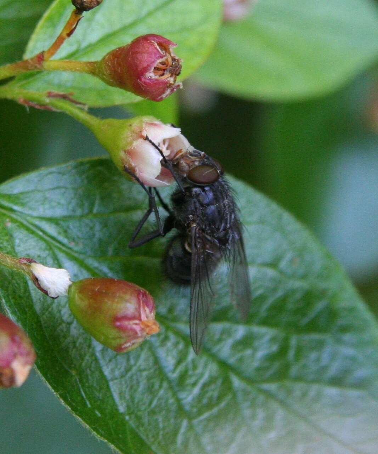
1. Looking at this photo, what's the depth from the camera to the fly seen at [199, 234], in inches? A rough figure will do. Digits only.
2
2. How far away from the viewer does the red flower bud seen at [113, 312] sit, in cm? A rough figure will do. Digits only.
5
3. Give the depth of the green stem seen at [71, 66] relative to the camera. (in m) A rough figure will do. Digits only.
0.05
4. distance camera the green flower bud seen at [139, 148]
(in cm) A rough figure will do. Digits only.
5
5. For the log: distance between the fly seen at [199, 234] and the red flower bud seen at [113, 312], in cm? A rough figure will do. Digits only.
1
